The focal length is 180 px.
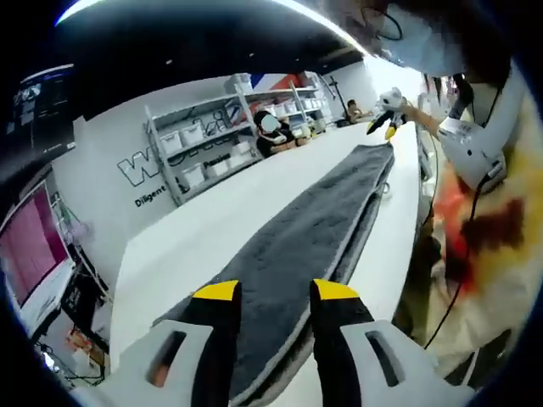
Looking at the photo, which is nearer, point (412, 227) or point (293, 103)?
point (412, 227)

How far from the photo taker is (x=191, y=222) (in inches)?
23.83

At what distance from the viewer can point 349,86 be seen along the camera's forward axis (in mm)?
4820

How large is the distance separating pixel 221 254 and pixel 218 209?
32.8cm

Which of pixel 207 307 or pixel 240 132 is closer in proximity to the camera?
pixel 207 307

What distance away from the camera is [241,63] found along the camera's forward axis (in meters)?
2.797

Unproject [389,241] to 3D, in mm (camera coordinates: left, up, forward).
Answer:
(-142, -47, 187)

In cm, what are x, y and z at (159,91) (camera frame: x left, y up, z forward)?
(195.2, 190.3, 216.5)

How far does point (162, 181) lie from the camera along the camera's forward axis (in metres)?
2.350

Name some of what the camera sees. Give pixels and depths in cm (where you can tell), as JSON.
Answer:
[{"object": "long grey quilted towel", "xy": [310, 229], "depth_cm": 25.9}, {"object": "white table", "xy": [220, 212]}]

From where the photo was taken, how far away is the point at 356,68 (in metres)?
4.232

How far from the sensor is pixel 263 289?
0.184 m

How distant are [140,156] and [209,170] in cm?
116.3

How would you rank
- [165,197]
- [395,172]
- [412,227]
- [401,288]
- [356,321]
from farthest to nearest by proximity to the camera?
1. [165,197]
2. [395,172]
3. [412,227]
4. [401,288]
5. [356,321]

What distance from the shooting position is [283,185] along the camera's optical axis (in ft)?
1.865

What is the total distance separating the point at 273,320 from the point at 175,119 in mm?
2935

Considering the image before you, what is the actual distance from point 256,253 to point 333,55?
5853 millimetres

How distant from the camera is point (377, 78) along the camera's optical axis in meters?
3.951
